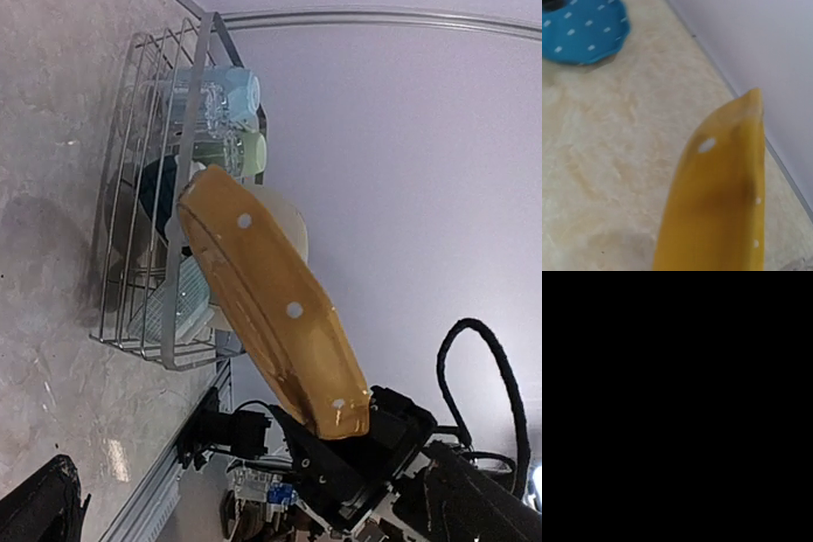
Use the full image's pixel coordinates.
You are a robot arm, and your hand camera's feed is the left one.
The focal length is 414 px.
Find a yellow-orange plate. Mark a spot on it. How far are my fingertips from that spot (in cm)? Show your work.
Where the fingertips would meet: pixel (252, 478), depth ~ 9.4 cm
Yellow-orange plate: pixel (269, 297), depth ~ 20.9 cm
Ahead = object depth - fingertip depth = 20.9 - 9.4 = 11.5 cm
Right of the fingertips ~ 1.0 cm
Down from the fingertips ~ -3.9 cm
Total distance = sqrt(ahead**2 + right**2 + down**2) = sqrt(11.5**2 + 1.0**2 + (-3.9)**2) = 12.2 cm
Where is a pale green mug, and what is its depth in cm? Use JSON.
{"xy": [246, 150], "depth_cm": 56.6}
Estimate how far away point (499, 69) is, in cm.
63.8
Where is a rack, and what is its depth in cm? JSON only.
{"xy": [122, 227], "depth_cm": 47.0}
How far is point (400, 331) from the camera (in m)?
0.822
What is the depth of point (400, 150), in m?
0.736
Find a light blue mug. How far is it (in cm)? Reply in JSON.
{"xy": [237, 92], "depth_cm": 47.7}
